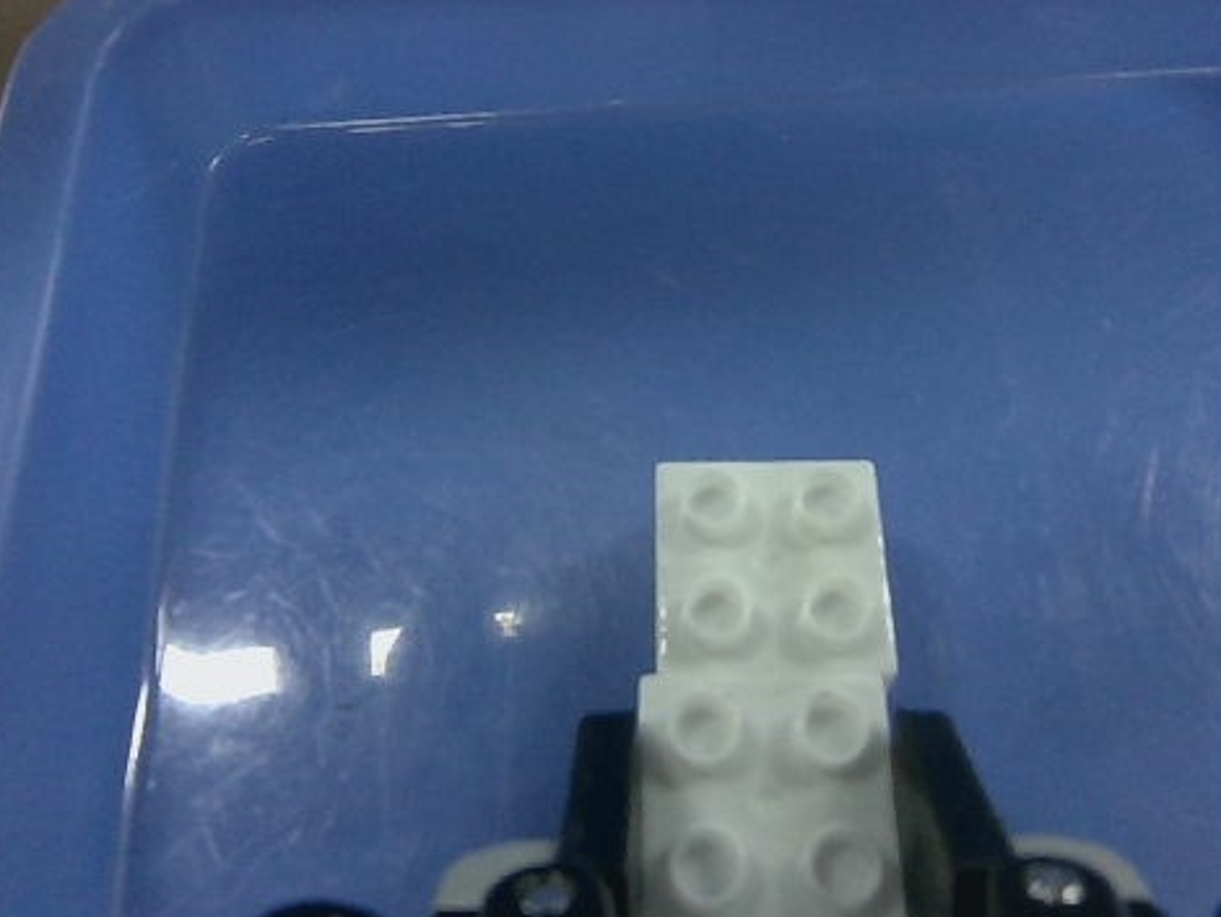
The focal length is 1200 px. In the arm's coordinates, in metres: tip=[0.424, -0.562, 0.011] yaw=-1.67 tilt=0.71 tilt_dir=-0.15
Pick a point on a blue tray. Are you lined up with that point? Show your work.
Blue tray: at (1071, 209)
Going straight down, the gripper lands at: (767, 796)
Gap right in the image ≈ 0.065 m
Gap up in the image ≈ 0.109 m
Image right, in the arm's axes = (cos(yaw), sin(yaw)) = (cos(-1.67), sin(-1.67)) = (-0.099, -0.995)
Image up, in the arm's axes = (-sin(yaw), cos(yaw)) = (0.995, -0.099)
Move = gap right · image right + gap up · image up = 0.065 · (-0.099, -0.995) + 0.109 · (0.995, -0.099) = (0.102, -0.075) m
New position = tip + move = (0.424, -0.562) + (0.102, -0.075) = (0.526, -0.637) m
Length of the move = √(0.102² + (-0.075)²) = 0.127 m
Lined up (within 0.02 m)? 0.127 ≥ 0.02, so no
